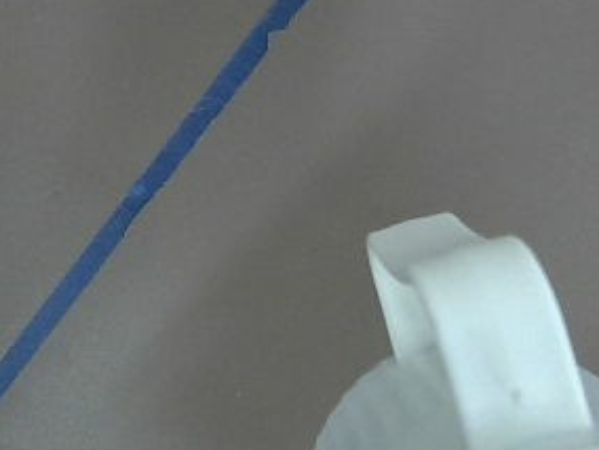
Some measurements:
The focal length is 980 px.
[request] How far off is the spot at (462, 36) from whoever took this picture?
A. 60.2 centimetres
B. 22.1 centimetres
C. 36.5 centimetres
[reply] C
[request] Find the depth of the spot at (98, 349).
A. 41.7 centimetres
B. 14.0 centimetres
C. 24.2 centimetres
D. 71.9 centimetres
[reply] A
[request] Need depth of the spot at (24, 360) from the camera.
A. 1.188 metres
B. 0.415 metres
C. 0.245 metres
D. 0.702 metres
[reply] B
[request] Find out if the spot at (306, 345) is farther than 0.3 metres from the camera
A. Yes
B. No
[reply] A
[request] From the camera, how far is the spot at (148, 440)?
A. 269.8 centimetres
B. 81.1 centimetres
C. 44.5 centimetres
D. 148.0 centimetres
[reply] C
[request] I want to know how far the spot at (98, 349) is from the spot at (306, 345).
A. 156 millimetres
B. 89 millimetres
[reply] B
